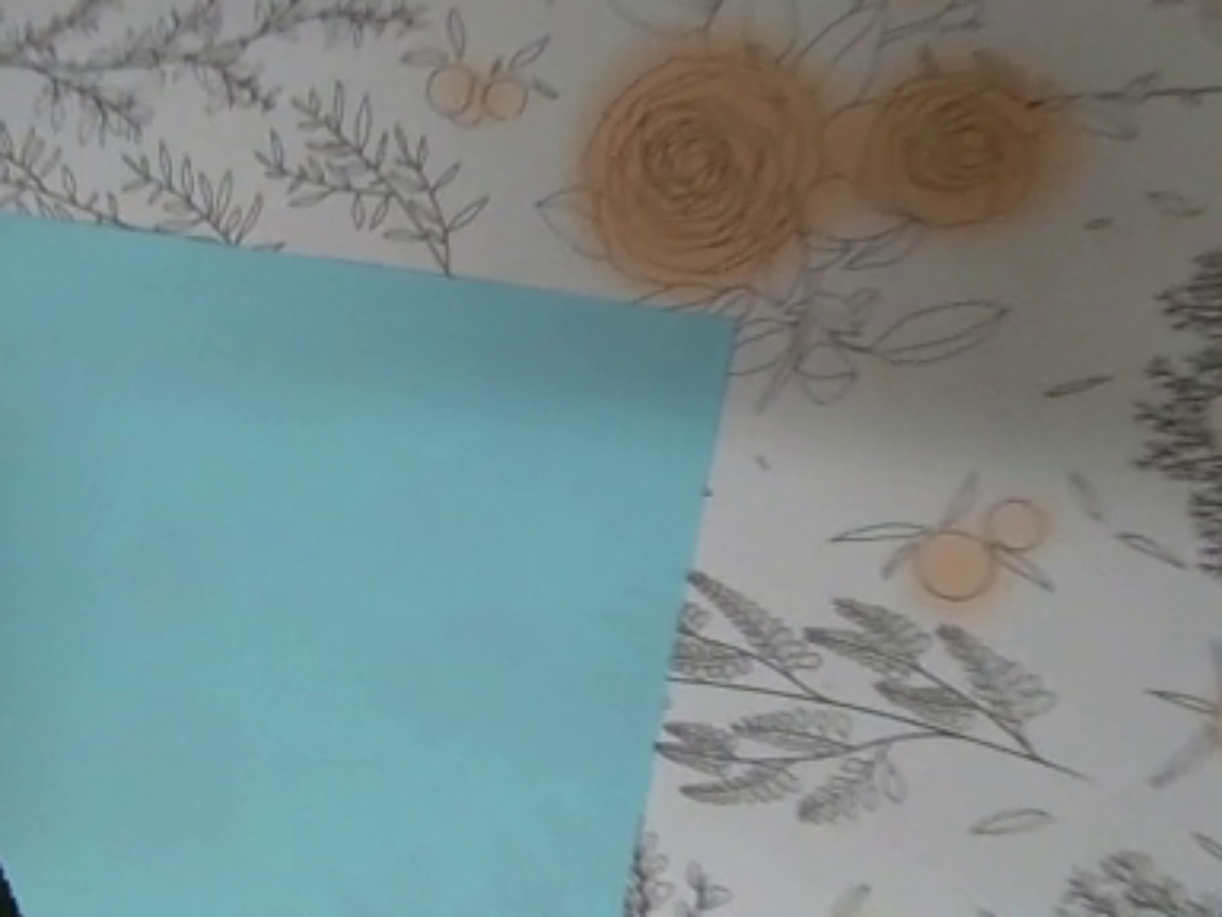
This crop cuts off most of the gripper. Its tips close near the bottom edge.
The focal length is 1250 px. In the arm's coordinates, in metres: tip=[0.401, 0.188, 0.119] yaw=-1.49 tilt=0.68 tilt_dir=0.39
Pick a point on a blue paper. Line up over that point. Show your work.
Blue paper: at (240, 584)
Spot straight below the gripper: (776, 767)
Error right in the image ~ -0.092 m
Error up in the image ~ 0.031 m
Image right, in the arm's axes = (cos(yaw), sin(yaw)) = (cos(-1.49), sin(-1.49)) = (0.081, -0.997)
Image up, in the arm's axes = (-sin(yaw), cos(yaw)) = (0.997, 0.081)
Move = error right * image right + error up * image up = -0.092 * (0.081, -0.997) + 0.031 * (0.997, 0.081) = (0.023, 0.094) m
New position = tip + move = (0.401, 0.188) + (0.023, 0.094) = (0.424, 0.282) m
Distance to move = sqrt(0.023**2 + 0.094**2) = 0.097 m
Lined up already (within 0.02 m)? 0.097 >= 0.02, so no
